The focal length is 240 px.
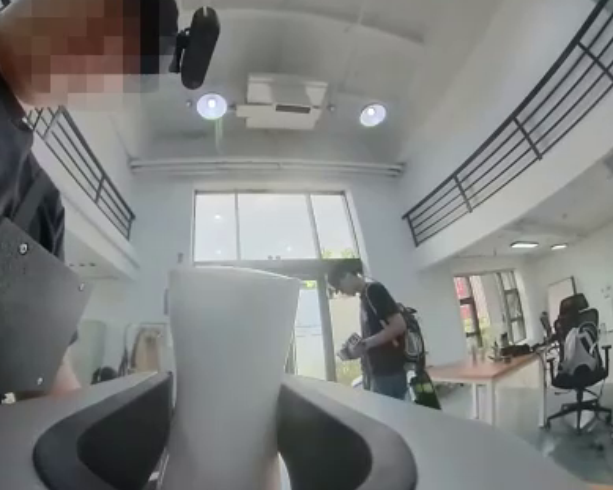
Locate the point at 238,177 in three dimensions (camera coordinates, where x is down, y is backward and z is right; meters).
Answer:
(-1.951, -6.430, -1.838)

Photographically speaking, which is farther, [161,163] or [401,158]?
[401,158]

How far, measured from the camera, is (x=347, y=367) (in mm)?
5709

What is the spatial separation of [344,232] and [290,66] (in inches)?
180.83

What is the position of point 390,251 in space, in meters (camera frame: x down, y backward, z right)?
(0.166, -6.898, 2.340)

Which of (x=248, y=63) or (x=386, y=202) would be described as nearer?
(x=248, y=63)

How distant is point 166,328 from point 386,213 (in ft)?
22.067

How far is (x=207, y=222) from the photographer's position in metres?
5.850

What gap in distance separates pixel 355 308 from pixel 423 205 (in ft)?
11.162

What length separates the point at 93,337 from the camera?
129.32 inches

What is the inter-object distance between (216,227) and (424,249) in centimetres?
564.6

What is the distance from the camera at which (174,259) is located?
4.945 meters

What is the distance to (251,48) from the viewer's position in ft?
14.887

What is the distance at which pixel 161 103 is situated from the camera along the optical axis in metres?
4.761

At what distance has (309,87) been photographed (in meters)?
5.094

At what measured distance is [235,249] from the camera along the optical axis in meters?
5.845

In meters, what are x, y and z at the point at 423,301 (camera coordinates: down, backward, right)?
(1.496, -6.598, 3.251)

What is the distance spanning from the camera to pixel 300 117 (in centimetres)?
565.4

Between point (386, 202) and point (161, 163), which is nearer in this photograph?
point (161, 163)

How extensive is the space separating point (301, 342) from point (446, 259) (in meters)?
4.197

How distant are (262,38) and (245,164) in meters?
3.144
